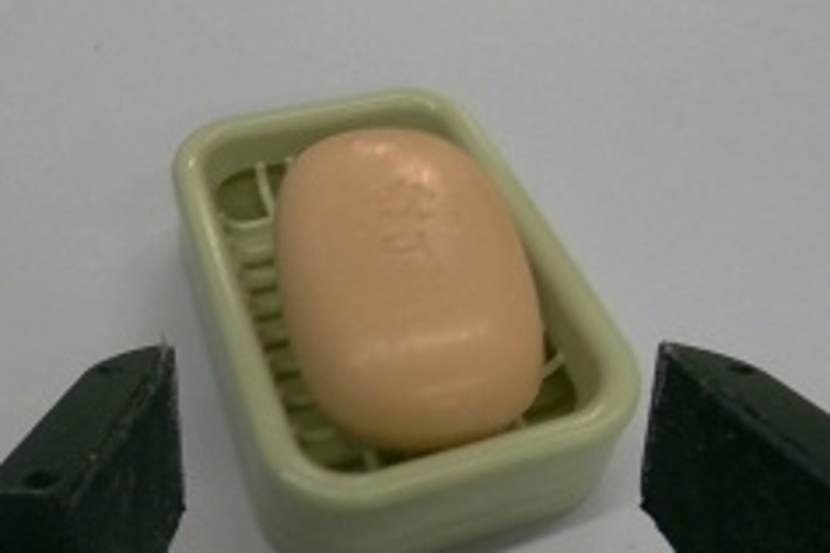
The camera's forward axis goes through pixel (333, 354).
1. Using the camera axes x right, y down, z forward, what are the x, y, z coordinates of the smooth oval peach-coloured soap bar in inches?
(0.6, -0.8, 6.5)
